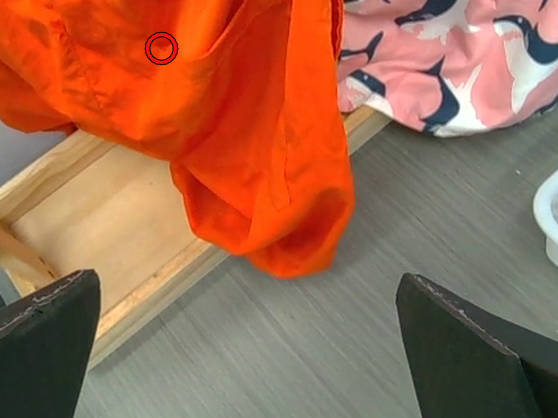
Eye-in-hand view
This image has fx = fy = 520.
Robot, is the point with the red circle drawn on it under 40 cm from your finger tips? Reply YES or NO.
YES
